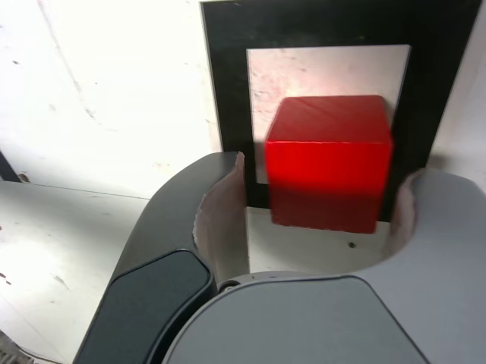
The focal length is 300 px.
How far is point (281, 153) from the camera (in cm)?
10.4
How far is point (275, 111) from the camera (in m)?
0.136
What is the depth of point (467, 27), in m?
0.099
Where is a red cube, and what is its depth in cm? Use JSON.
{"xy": [328, 143], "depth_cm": 9.7}
